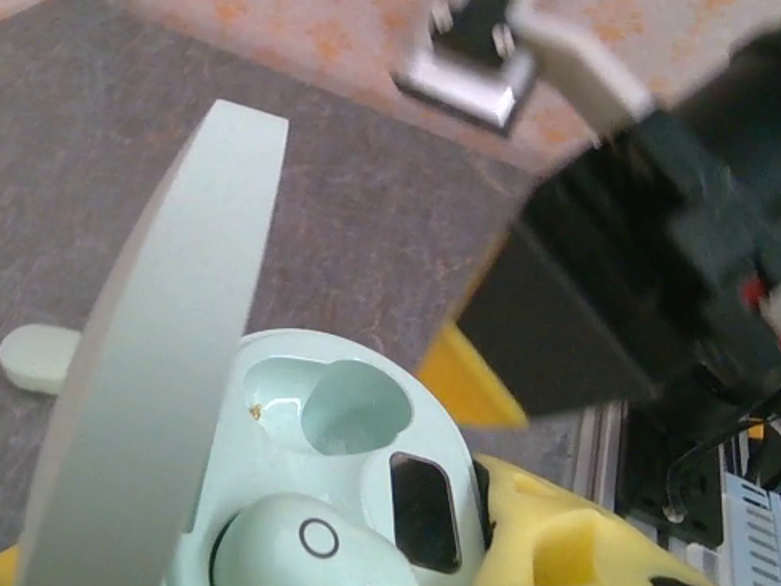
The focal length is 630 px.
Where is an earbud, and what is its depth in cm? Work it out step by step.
Position in the image: (306, 581)
Endpoints: (213, 573), (413, 573)
Apparent size = 413 − 213 = 200 px
Real size ≈ 2.0 cm
Distance from the camera = focal length × real size / apparent size = 630 × 2.0 / 200 = 6.3 cm
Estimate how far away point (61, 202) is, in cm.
53.3
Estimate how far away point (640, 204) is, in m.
0.160
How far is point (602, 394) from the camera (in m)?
0.166
